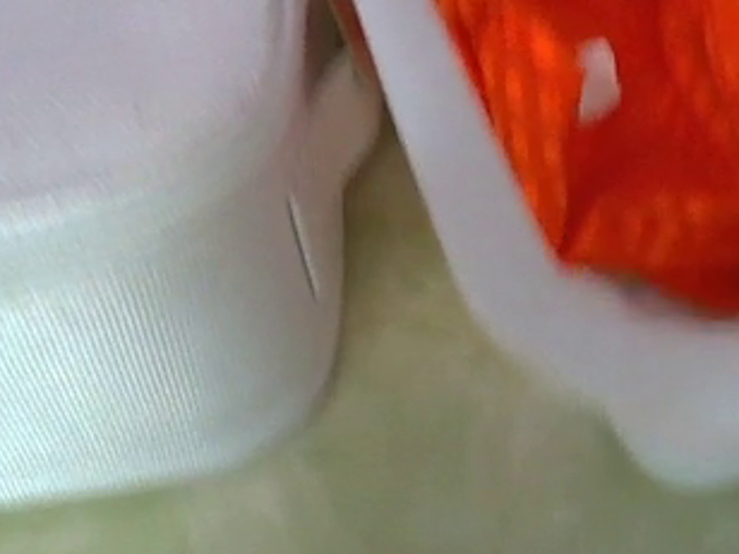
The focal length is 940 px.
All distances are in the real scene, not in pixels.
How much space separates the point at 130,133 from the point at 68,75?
27 mm

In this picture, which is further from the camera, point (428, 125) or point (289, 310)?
point (289, 310)

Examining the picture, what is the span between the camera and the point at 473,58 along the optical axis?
0.198 metres

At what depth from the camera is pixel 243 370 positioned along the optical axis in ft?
0.705

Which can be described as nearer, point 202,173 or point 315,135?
point 202,173

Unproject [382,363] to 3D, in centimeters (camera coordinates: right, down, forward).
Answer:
(0.4, 2.3, 25.0)

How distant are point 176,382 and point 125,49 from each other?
0.071 metres

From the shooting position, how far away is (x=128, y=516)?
23.4 cm

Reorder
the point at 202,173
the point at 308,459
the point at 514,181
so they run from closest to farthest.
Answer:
the point at 514,181 → the point at 202,173 → the point at 308,459

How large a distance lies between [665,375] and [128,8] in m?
0.149

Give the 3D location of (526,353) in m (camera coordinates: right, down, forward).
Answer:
(0.020, 0.010, 0.119)

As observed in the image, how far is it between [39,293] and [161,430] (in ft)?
0.168

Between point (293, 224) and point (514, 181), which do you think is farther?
point (293, 224)

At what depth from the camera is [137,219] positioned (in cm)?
17.4

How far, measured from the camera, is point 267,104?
18.5 centimetres

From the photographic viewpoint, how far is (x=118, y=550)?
0.751 feet

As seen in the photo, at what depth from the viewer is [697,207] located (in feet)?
0.695

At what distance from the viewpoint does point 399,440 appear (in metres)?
0.234

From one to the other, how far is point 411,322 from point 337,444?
0.133 ft

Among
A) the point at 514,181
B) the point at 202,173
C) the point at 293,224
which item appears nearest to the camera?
the point at 514,181

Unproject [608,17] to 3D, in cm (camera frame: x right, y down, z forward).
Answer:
(6.8, -7.4, 25.8)

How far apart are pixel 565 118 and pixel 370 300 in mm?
87

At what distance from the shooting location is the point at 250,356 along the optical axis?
0.213m
